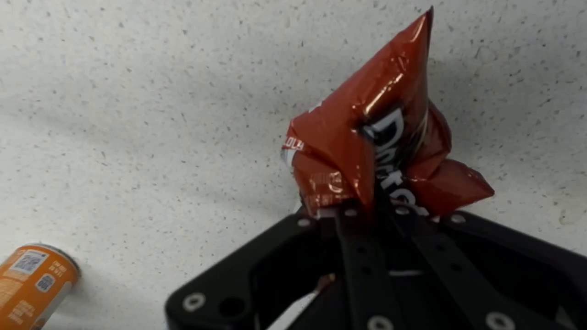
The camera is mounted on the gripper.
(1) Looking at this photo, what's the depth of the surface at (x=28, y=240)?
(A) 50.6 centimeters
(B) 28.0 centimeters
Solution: (B)
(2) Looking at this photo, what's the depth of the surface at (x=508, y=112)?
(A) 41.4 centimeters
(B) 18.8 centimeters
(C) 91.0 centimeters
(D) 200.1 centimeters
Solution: (B)
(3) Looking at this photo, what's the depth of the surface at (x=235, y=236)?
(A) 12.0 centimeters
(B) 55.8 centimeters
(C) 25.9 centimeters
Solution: (C)
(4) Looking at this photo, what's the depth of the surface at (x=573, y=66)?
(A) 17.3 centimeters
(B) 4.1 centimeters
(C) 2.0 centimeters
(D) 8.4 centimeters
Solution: (A)
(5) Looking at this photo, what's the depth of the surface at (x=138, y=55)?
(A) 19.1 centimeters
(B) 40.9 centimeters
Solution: (A)
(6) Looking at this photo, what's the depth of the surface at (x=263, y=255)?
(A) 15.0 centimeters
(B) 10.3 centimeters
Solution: (B)
